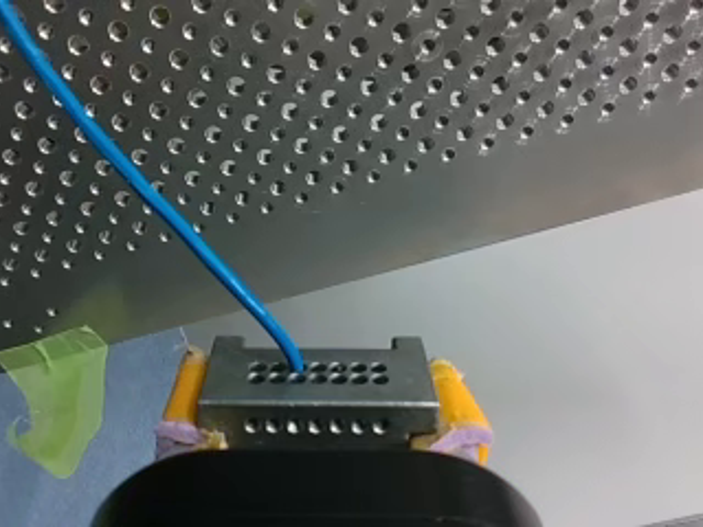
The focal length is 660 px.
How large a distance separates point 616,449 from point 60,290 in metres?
0.495

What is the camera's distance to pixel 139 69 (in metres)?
0.307

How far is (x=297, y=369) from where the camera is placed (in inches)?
4.61

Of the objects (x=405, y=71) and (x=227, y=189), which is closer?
(x=405, y=71)

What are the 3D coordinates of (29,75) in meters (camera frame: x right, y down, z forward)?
(-0.148, -0.087, 0.300)

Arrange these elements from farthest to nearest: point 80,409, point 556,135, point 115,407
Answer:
point 115,407 > point 80,409 > point 556,135

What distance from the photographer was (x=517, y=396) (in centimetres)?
55.1

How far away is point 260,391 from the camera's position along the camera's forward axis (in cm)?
11.2

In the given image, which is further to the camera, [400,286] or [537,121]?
[400,286]

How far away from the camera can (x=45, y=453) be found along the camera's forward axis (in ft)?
1.268

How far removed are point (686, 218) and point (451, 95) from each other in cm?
20.9

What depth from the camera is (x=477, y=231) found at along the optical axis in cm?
38.4

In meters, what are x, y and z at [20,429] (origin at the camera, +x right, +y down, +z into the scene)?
(-0.212, 0.106, 0.412)

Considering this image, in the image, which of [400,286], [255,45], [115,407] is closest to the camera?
[255,45]

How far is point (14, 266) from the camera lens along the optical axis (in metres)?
0.370

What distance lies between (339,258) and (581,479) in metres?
0.410

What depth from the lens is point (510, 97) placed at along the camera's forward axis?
0.333 metres

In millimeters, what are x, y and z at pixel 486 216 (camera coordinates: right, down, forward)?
(76, -26, 378)

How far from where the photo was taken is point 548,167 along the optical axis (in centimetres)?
36.1

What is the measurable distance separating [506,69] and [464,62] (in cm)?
2.1

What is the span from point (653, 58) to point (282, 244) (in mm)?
208

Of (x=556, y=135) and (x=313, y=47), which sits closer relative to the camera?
(x=313, y=47)

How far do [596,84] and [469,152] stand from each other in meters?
0.067
